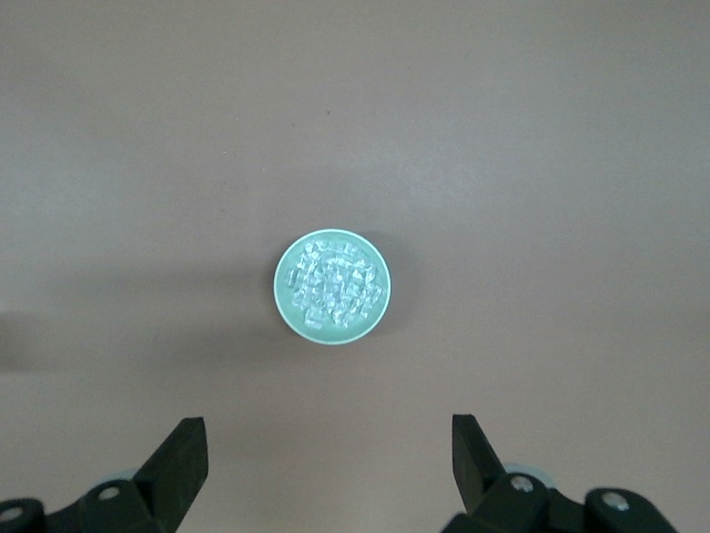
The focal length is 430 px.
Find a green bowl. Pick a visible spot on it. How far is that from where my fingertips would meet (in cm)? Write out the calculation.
Where the fingertips would meet: at (329, 424), depth: about 16.4 cm
Green bowl: at (331, 333), depth: about 52.3 cm
Ahead = object depth - fingertip depth = 52.3 - 16.4 = 35.9 cm
Right of the fingertips: about -2.1 cm
Down from the fingertips: about 2.0 cm
Total distance = sqrt(ahead^2 + right^2 + down^2) = sqrt(35.9^2 + (-2.1)^2 + 2.0^2) = 36.0 cm
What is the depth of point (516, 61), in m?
0.516
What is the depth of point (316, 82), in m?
0.516
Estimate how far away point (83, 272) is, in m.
0.541
